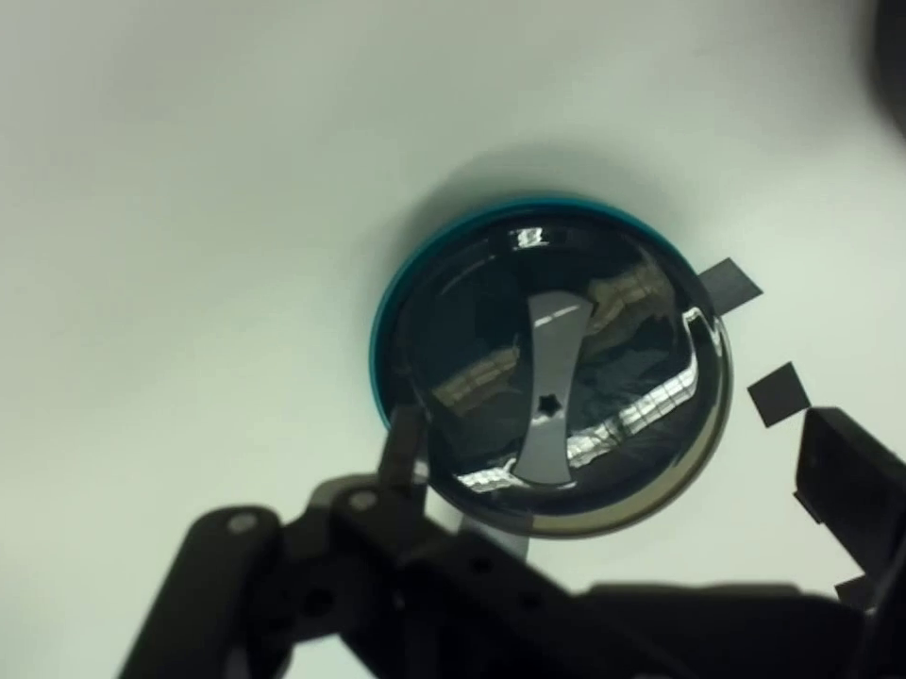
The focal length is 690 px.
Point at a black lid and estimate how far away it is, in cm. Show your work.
Pixel: (474, 321)
Endpoints: (452, 226), (659, 509)
Apparent size = √((659 - 452)² + (509 - 226)²) = 351 px
Physical size ≈ 12.3 cm
Depth = focal length × physical size / apparent size = 690 × 12.3 / 351 = 24.2 cm
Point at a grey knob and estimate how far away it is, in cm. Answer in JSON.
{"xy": [555, 378], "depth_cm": 22.7}
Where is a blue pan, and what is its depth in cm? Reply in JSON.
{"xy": [377, 363], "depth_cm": 23.0}
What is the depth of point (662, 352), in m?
0.223
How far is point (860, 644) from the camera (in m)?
0.077
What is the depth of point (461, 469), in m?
0.240
